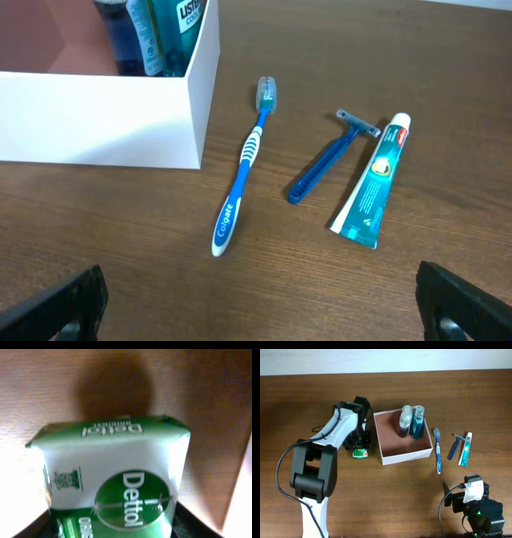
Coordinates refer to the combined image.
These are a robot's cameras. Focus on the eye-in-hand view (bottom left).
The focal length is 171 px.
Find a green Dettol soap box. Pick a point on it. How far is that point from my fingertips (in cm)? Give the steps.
Where the fingertips would meet: at (117, 504), depth: about 9.5 cm
Green Dettol soap box: at (113, 470), depth: about 5.7 cm
Forward = object depth - fingertip depth = 5.7 - 9.5 = -3.8 cm
Right of the fingertips: about -0.1 cm
Down from the fingertips: about -2.5 cm
Straight-line distance = sqrt(forward^2 + right^2 + down^2) = sqrt((-3.8)^2 + (-0.1)^2 + (-2.5)^2) = 4.5 cm
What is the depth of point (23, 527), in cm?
14.9
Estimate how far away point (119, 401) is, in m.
0.090
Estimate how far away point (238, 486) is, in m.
0.127
